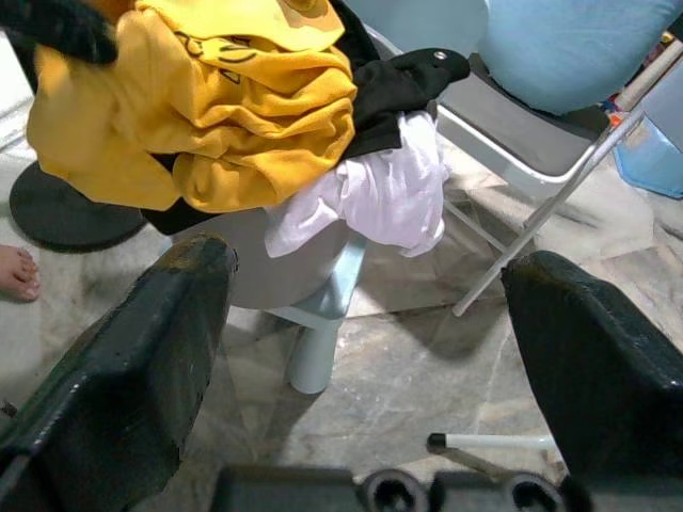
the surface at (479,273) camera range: 109.7 centimetres
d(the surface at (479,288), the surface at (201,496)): 67.1 centimetres
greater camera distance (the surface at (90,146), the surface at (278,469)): the surface at (90,146)
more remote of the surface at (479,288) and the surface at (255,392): the surface at (479,288)
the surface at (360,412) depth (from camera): 84.4 centimetres
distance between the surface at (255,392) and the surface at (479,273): 61.9 centimetres
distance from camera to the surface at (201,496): 71.5 centimetres
